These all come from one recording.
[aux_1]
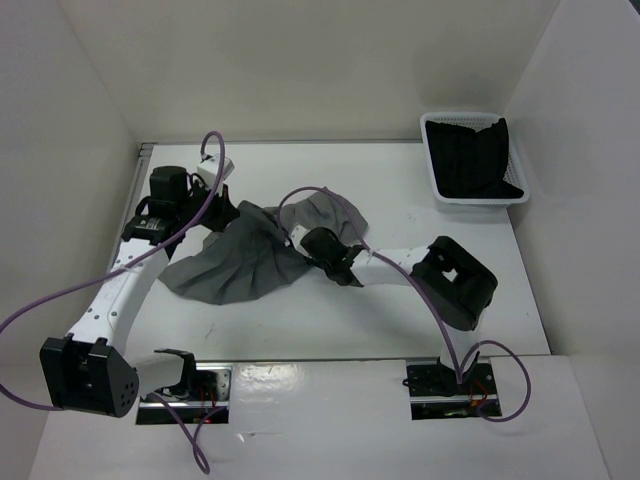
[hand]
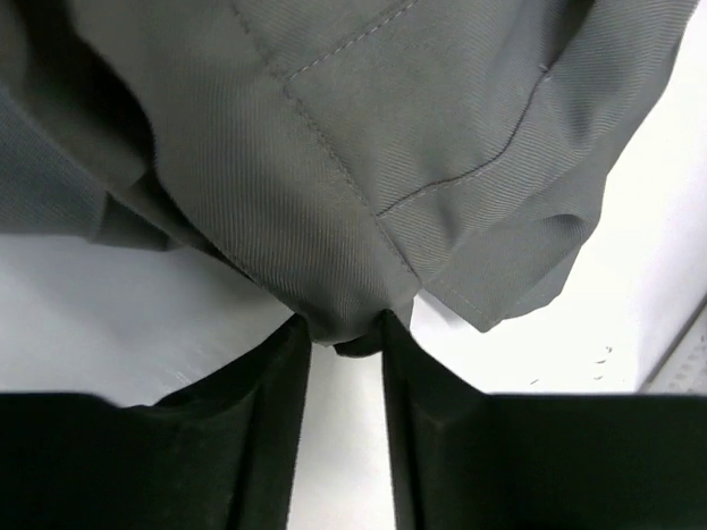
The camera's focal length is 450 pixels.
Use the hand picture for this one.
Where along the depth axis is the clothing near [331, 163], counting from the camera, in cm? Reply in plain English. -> 11.7 centimetres.
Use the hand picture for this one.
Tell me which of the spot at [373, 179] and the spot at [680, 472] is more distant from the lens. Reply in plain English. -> I think the spot at [373, 179].
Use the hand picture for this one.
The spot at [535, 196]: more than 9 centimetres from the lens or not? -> Yes.
